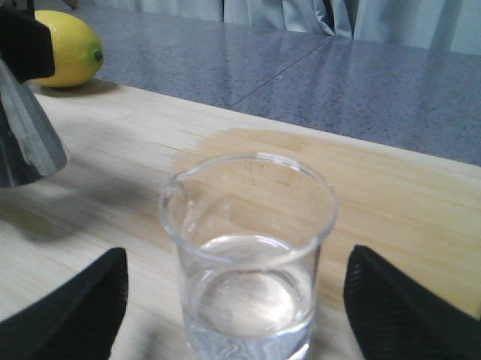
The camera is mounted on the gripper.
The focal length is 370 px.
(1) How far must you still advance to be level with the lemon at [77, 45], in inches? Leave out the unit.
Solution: 8.7
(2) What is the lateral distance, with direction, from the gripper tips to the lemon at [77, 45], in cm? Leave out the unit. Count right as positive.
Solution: -13.1
